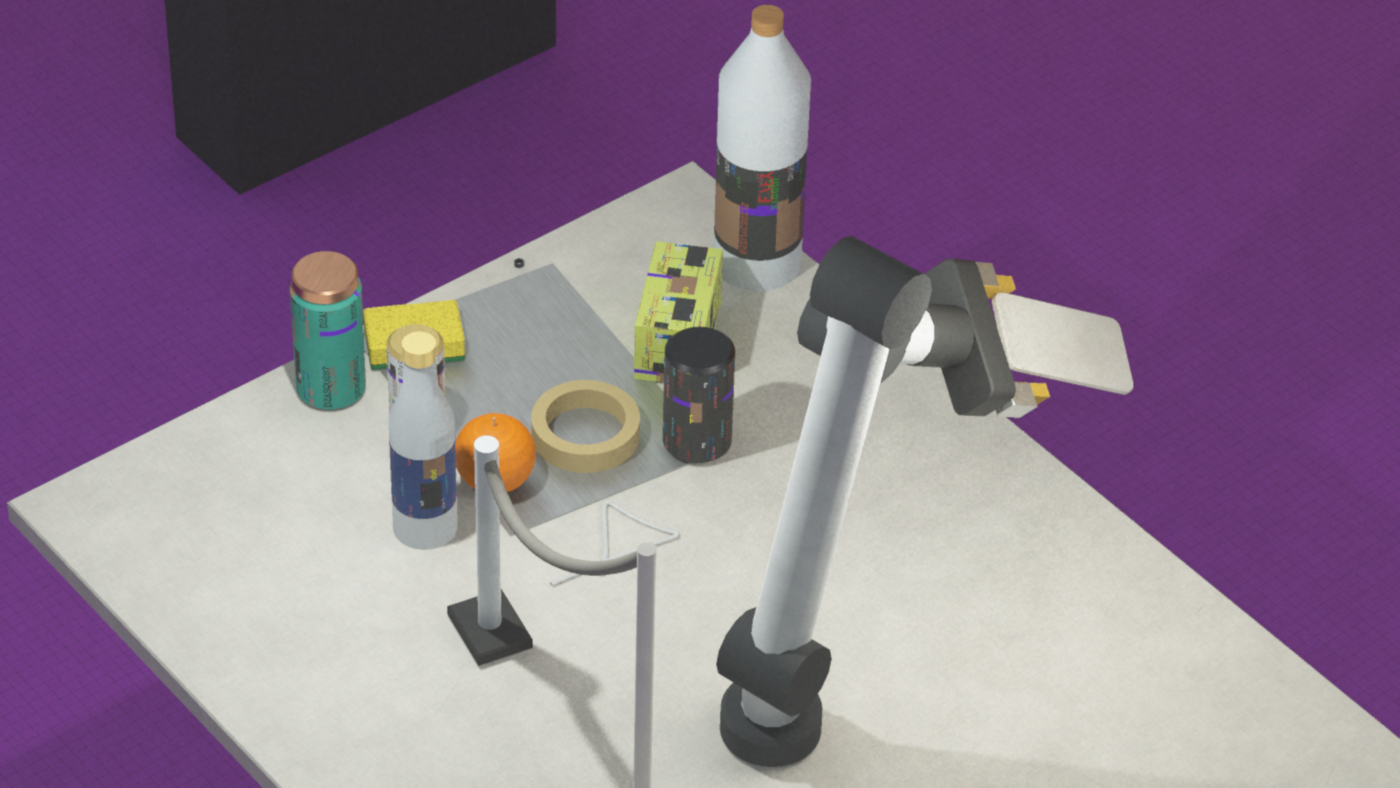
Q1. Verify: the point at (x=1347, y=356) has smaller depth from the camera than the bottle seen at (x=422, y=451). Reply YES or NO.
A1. NO

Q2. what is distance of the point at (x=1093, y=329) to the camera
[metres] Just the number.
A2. 3.70

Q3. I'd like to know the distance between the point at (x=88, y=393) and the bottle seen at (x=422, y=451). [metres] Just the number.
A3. 1.57

